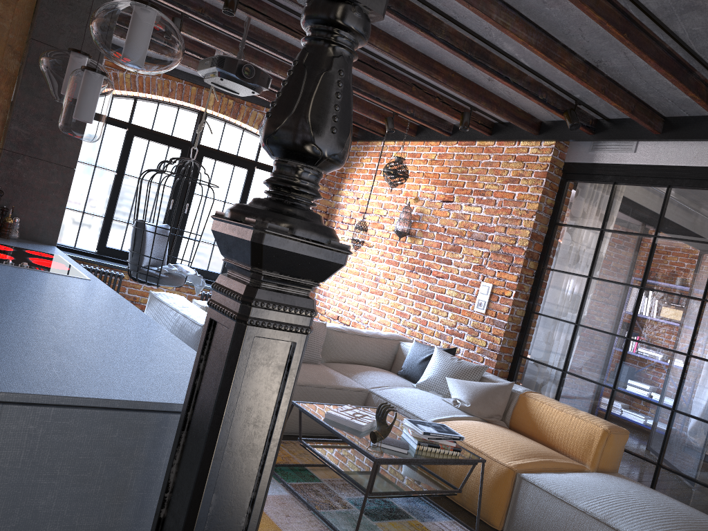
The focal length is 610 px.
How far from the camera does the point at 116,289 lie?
21.9 ft

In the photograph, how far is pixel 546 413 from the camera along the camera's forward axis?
13.5 ft

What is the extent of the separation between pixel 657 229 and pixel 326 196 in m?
3.89

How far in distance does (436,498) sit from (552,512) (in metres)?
0.73

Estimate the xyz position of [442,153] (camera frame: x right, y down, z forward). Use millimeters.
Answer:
(865, -1126, 5970)

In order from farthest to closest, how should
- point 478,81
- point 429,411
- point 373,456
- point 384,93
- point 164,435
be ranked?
point 384,93, point 478,81, point 429,411, point 373,456, point 164,435

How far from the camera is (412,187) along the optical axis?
6.23m

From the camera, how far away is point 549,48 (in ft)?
11.2

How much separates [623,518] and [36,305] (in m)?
2.74

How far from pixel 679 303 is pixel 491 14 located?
2.37m

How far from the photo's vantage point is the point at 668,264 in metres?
4.24

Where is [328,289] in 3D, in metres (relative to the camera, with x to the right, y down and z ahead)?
(-0.30, 0.23, 7.05)

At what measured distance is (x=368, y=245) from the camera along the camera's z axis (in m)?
6.61

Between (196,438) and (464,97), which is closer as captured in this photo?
(196,438)

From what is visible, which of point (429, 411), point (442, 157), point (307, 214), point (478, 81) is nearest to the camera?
point (307, 214)

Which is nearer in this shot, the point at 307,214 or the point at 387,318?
the point at 307,214

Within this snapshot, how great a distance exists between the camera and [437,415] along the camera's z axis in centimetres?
402

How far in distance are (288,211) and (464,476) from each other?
2906 millimetres

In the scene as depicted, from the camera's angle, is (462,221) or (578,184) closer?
(578,184)

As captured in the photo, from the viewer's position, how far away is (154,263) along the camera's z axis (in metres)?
5.56

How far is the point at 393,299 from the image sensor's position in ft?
20.1

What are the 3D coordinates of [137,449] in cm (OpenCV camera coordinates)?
(-46, 38, 131)

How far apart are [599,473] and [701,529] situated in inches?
28.5
